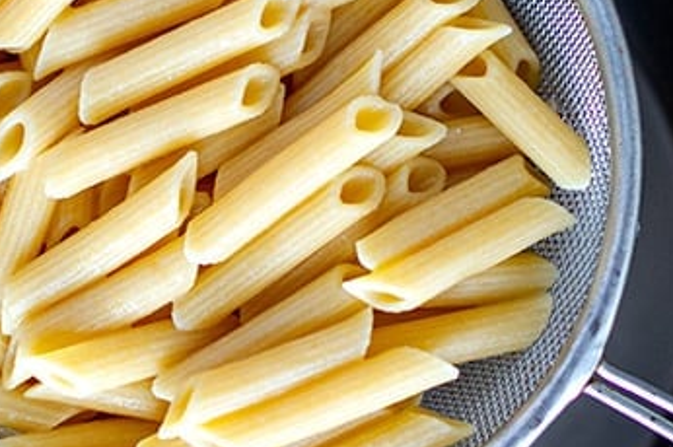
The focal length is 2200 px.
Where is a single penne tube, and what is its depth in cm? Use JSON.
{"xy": [319, 405], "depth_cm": 42.8}
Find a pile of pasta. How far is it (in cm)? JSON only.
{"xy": [199, 168], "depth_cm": 44.9}
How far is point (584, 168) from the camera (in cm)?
44.7
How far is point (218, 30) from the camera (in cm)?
43.6
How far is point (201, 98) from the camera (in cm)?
43.6
